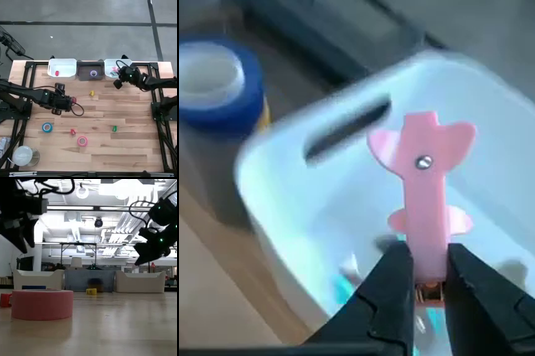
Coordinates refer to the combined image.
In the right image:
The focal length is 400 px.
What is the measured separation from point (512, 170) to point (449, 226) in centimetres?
12.8

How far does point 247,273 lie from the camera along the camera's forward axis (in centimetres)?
21.2

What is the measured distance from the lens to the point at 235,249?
21.9 cm

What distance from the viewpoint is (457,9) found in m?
2.234

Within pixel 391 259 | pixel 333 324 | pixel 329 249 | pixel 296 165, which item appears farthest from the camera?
pixel 329 249

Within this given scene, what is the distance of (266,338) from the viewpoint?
0.193 metres

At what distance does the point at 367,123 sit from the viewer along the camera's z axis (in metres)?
0.206

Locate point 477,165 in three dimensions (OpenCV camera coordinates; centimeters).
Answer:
(7.2, -0.7, 23.4)

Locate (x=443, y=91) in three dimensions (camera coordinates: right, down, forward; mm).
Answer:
(48, -47, 218)

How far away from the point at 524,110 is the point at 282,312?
156 mm

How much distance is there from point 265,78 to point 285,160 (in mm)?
149

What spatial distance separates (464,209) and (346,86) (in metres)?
0.123

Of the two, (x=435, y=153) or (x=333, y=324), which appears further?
(x=435, y=153)

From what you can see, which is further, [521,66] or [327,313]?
[521,66]

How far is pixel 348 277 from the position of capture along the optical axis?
21.0cm

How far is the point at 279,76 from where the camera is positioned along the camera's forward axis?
0.308 metres

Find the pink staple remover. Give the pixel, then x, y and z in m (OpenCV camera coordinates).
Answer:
[421,178], at (0.018, 0.000, 0.108)

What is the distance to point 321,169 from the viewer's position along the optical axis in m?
0.201
